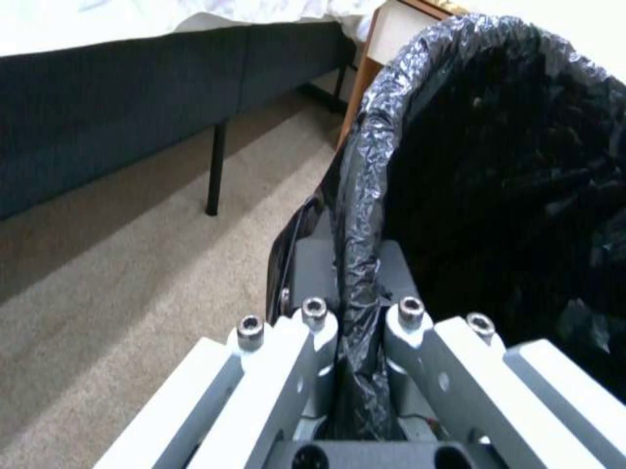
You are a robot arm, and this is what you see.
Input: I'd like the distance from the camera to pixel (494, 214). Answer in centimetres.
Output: Around 19.9 cm.
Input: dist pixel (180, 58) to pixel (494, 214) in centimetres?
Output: Around 40.1 cm.
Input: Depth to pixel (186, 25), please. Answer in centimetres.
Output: Around 39.0 cm.
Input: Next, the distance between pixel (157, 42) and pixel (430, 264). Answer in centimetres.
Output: Around 36.3 cm.
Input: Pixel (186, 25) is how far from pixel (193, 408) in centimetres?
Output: Around 41.2 cm.
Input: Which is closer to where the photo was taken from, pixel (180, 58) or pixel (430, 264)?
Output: Pixel (430, 264).
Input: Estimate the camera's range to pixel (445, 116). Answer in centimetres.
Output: Around 15.8 cm.
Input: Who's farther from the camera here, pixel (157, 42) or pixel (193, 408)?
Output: Pixel (157, 42).
